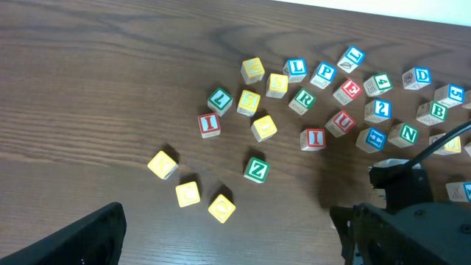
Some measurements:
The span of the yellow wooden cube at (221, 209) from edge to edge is 3.0 cm.
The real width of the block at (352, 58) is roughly 3.4 cm.
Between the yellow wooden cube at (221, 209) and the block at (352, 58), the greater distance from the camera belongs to the block.
